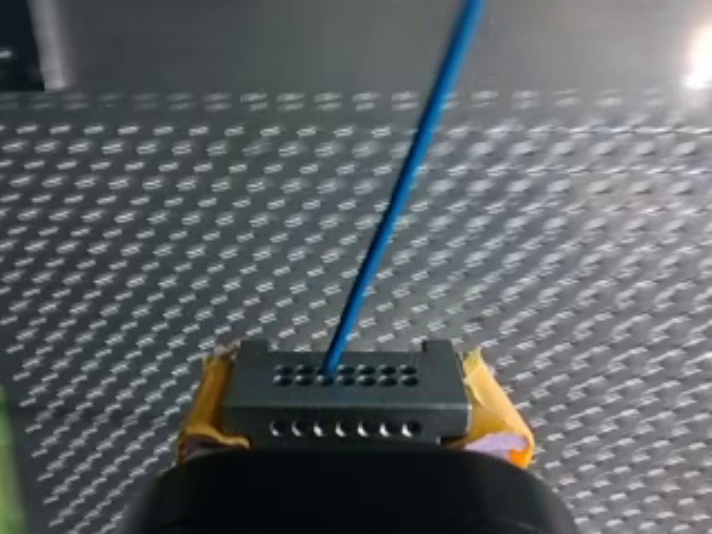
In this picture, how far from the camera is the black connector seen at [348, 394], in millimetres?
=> 112
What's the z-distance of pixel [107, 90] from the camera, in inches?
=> 14.2
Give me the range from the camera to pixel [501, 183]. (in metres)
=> 0.357
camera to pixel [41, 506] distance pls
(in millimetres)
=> 470
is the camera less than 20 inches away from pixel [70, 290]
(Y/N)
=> Y.
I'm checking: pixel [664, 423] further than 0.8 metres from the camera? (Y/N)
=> N.
